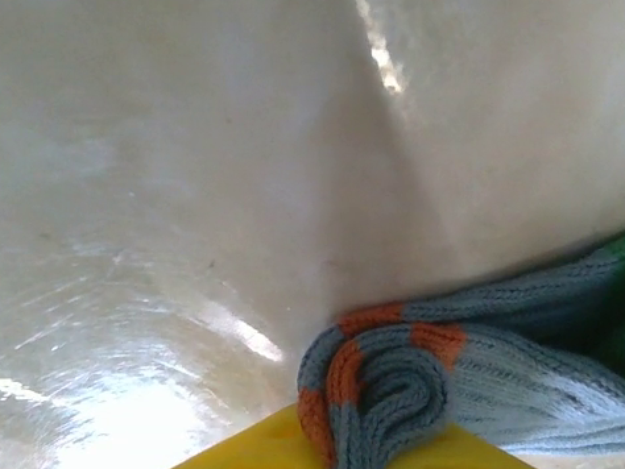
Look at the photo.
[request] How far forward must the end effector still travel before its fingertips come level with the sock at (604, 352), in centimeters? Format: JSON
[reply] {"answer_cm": 0.7}
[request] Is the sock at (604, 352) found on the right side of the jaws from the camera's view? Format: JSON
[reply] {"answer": true}
